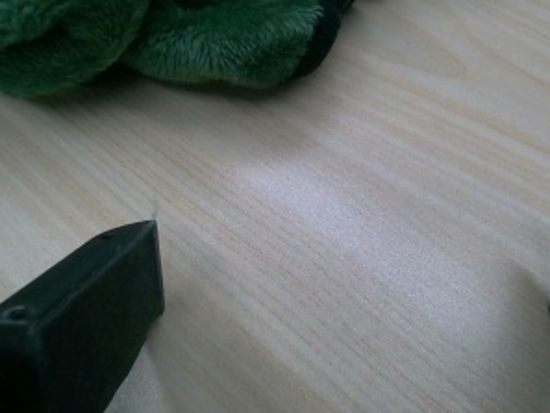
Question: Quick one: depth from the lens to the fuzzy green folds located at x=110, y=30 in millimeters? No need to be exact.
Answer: 108

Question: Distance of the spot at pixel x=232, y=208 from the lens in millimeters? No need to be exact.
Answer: 111

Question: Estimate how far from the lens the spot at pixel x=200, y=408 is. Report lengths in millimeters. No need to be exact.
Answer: 90

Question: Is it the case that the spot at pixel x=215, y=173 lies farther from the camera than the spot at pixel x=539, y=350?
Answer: Yep.

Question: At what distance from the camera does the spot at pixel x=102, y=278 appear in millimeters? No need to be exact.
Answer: 65

